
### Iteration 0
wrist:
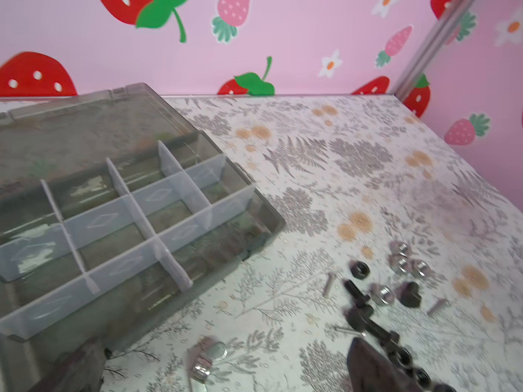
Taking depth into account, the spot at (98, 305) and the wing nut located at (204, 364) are 124 mm apart.

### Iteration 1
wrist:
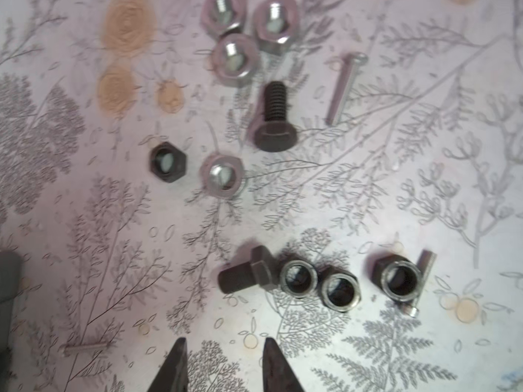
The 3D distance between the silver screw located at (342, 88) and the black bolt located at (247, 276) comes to 114 mm.
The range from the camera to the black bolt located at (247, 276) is 141 mm.
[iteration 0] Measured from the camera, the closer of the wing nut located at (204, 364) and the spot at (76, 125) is the wing nut located at (204, 364).

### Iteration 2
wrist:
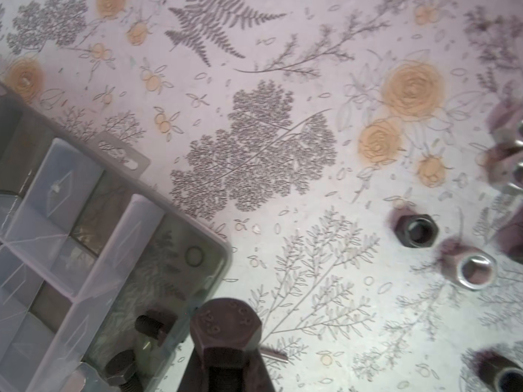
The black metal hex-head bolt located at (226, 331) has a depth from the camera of 77 mm.
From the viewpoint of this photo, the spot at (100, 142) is 196 mm away.
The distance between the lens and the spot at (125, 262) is 165 mm.
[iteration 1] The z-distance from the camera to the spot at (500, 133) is 149 mm.
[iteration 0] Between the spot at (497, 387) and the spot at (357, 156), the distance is 354 mm.

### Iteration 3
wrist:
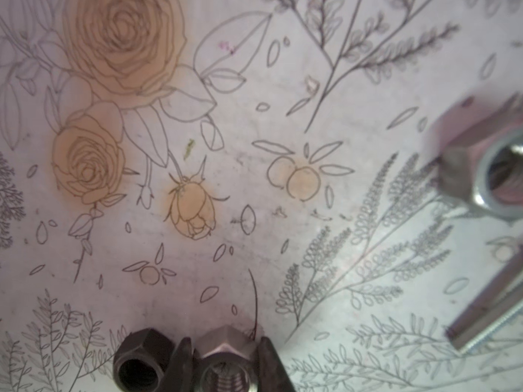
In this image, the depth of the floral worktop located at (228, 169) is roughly 78 mm.

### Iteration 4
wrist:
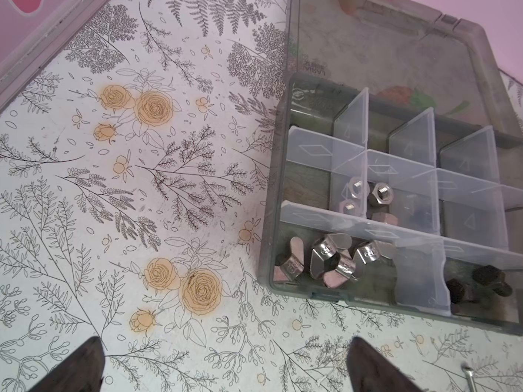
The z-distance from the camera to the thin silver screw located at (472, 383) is 274 mm.
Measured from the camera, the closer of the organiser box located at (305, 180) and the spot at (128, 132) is the spot at (128, 132).
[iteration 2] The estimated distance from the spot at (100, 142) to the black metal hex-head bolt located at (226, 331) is 192 mm.
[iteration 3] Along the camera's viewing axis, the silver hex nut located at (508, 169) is 81 mm out.
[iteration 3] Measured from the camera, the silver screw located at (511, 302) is 90 mm away.
